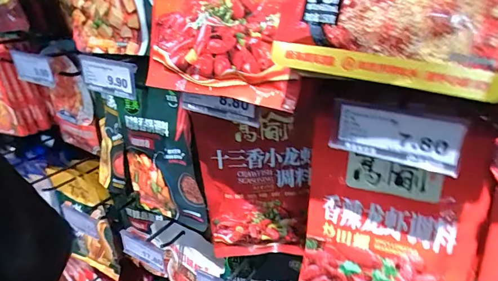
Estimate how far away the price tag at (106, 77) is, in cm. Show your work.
Opposite edges: (78, 55), (135, 98)
Real size ≈ 9.1 cm
Size in the image = √((135 - 78)² + (98 - 55)²) = 71 px
Focal length ≈ 350 px
Distance from the camera = focal length × real size / size in the image = 350 × 9.1 / 71 = 44.9 cm
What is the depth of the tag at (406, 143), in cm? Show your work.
Opposite edges: (337, 123), (461, 149)
Real size ≈ 10.4 cm
Size in the image = √((461 - 337)² + (149 - 123)²) = 127 px
Distance from the camera = focal length × real size / size in the image = 350 × 10.4 / 127 = 28.7 cm
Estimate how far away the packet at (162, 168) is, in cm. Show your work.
Opposite edges: (153, 88), (179, 223)
Real size ≈ 21.5 cm
Size in the image = √((179 - 153)² + (223 - 88)²) = 137 px
Distance from the camera = focal length × real size / size in the image = 350 × 21.5 / 137 = 54.9 cm
